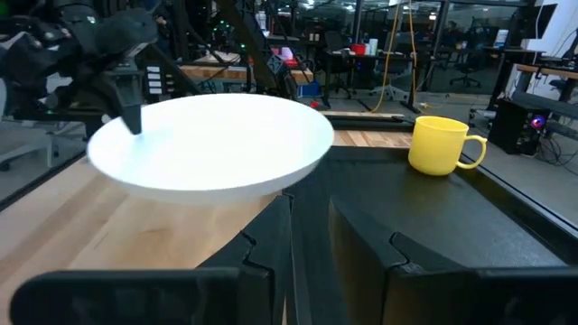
Q: Is the spot at (104, 255) less than 20 centimeters away from where the picture was taken?
A: no
Q: Give me the depth of the spot at (126, 40). (Unit: centimetres)
A: Seen from the camera, the spot at (126, 40) lies at a depth of 32 centimeters.
Q: Along the viewing direction, how far away is the spot at (41, 18), in centimetres?
A: The picture puts the spot at (41, 18) at a depth of 29 centimeters.
Q: Report the depth value at the spot at (543, 82). (Unit: centimetres)
A: Seen from the camera, the spot at (543, 82) lies at a depth of 303 centimeters.
Q: Give an estimate of the distance between the spot at (321, 62) and the spot at (126, 40). (Unit: centimetres)
A: A string stretched from the spot at (321, 62) to the spot at (126, 40) would measure 378 centimeters.
